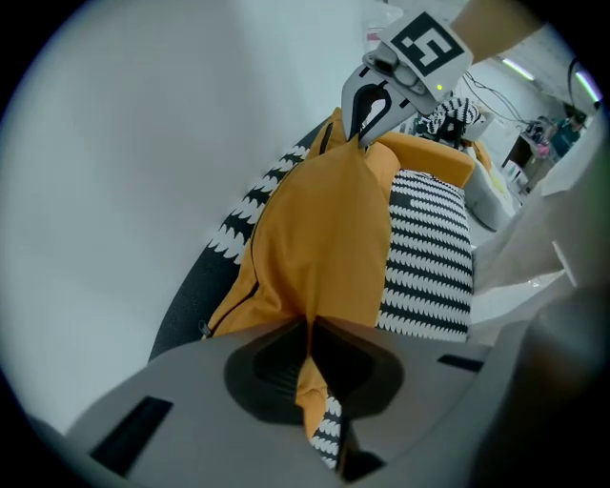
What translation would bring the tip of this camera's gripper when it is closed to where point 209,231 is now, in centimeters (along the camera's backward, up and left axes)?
(-10.4, 7.7, 16.7)

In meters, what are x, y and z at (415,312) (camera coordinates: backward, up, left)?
(-0.326, -0.189, -0.310)

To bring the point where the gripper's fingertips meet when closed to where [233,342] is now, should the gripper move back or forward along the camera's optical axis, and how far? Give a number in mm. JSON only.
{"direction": "back", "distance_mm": 50}

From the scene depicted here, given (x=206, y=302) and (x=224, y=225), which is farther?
(x=224, y=225)

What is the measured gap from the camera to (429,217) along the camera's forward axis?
44.3 centimetres

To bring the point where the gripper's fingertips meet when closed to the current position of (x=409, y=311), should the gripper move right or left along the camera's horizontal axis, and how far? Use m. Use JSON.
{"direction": "right", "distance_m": 0.285}

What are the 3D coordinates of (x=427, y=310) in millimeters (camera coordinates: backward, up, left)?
(-317, -186, -349)

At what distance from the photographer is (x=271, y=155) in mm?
280

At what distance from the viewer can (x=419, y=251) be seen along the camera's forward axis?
398 mm

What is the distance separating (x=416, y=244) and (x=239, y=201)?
0.527 m

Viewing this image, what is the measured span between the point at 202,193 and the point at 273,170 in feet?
0.497

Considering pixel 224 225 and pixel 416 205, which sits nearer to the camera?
pixel 224 225

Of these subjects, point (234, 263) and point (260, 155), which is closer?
point (234, 263)

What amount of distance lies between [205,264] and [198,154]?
6.67 inches

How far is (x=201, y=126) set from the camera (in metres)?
0.150

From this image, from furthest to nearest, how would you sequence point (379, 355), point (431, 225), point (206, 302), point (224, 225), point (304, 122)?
point (431, 225) → point (304, 122) → point (224, 225) → point (206, 302) → point (379, 355)

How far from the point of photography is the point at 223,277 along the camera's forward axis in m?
0.200

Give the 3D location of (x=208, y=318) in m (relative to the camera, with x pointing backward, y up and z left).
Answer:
(-0.178, -0.110, 0.144)

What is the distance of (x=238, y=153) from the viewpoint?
0.726 ft

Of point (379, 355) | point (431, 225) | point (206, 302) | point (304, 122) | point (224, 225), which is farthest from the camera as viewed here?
point (431, 225)

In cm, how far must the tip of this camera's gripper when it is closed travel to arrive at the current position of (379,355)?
6.6

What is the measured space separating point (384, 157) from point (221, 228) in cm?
64.4

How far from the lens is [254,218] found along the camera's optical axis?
23.6 centimetres

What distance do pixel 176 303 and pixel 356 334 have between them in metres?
0.249

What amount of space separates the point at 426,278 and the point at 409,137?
0.627 metres

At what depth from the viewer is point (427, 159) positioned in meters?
0.494

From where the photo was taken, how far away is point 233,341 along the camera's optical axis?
2.39 inches
